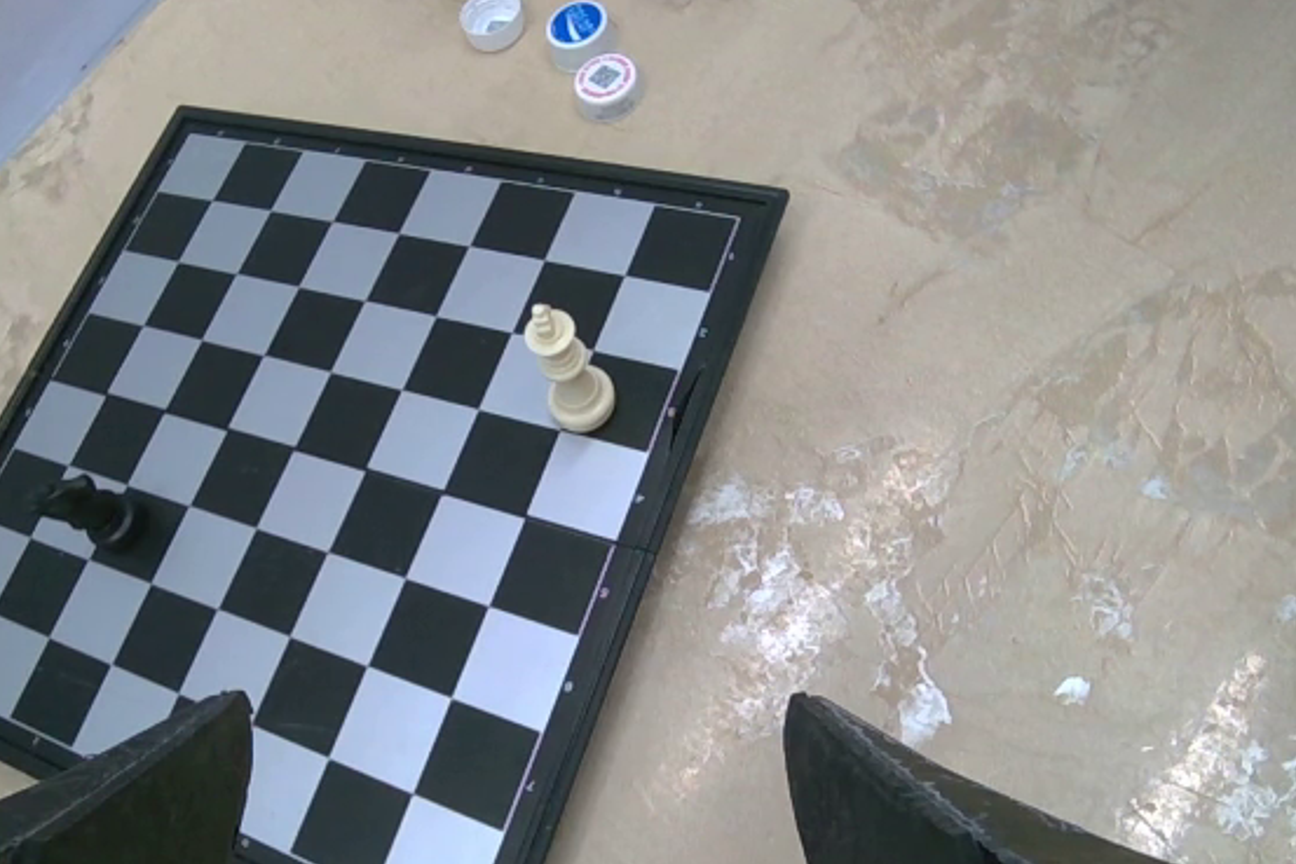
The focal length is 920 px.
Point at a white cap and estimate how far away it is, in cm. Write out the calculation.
Location: (610, 85)
Endpoints: (575, 87), (643, 87)
Apparent size = 643 - 575 = 68 px
Actual size ≈ 3.1 cm
Depth = focal length × actual size / apparent size = 920 × 3.1 / 68 = 41.9 cm
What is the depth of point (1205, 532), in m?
0.299
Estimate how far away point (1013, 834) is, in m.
0.087
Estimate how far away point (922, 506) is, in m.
0.325
